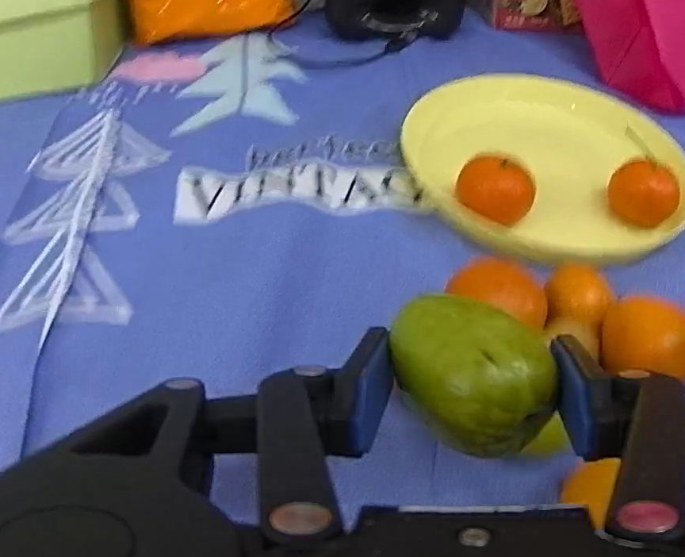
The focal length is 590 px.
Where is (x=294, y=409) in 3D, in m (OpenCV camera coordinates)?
(-0.008, 0.021, 0.095)

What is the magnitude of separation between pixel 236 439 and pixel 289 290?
17.0 centimetres

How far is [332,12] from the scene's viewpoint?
46.0 centimetres

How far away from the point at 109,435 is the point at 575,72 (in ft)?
1.48

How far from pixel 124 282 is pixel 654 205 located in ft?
0.91

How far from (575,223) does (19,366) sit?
0.29 m

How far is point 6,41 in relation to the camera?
37.8 centimetres

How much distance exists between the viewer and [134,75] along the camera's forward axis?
1.409 feet

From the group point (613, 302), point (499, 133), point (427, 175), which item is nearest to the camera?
point (613, 302)

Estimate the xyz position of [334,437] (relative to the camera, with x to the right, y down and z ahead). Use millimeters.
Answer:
(-2, 29, 107)

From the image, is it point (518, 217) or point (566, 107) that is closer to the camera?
point (518, 217)

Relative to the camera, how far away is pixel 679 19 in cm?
36.4

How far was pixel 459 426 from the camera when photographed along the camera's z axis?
130mm

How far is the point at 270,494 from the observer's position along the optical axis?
0.07 metres

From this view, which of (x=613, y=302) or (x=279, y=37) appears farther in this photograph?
(x=279, y=37)

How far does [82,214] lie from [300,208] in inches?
4.89

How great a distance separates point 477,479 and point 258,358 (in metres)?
0.10

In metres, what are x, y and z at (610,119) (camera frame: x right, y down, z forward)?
(0.186, -0.111, 0.374)

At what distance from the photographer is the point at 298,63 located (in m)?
0.44

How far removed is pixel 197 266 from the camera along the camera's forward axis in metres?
0.28

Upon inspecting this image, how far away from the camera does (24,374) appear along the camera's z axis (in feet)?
0.75

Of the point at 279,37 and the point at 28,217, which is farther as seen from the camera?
the point at 279,37

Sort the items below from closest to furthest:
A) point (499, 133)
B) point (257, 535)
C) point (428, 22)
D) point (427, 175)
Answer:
1. point (257, 535)
2. point (427, 175)
3. point (499, 133)
4. point (428, 22)
